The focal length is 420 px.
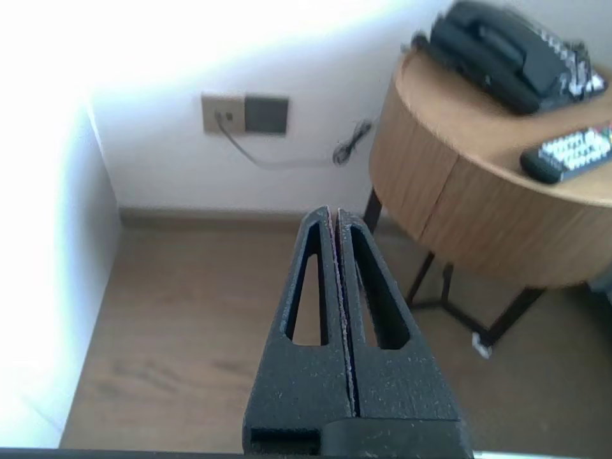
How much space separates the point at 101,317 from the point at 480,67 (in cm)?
90.6

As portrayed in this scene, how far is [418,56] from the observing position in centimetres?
62.8

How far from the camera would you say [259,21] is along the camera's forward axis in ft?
2.43

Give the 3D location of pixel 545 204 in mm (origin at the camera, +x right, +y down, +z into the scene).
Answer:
(261, -27, 453)

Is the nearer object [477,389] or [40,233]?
[40,233]

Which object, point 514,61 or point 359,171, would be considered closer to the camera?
point 514,61

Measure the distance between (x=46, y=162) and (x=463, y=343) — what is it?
94.1 cm

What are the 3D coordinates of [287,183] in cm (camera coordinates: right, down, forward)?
(-4.7, -11.5, 104.9)

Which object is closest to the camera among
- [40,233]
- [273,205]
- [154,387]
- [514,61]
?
[514,61]

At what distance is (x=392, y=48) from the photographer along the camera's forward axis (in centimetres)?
79.0

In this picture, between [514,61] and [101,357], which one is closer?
[514,61]

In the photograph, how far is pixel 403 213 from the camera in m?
0.59

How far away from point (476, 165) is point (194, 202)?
30.80 inches

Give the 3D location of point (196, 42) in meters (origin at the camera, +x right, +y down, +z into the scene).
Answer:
(-0.204, -0.346, 0.764)

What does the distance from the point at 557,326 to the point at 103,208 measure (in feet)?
3.71

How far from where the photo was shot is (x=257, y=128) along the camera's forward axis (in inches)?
35.86

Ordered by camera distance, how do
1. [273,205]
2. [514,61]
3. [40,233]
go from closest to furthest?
[514,61] < [40,233] < [273,205]

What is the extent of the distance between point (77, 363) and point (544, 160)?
0.90 m

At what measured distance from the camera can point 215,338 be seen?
0.93m

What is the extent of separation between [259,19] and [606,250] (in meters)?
0.64

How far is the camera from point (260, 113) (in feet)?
2.88

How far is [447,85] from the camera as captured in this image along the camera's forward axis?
0.58 metres

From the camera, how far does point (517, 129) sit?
0.52m
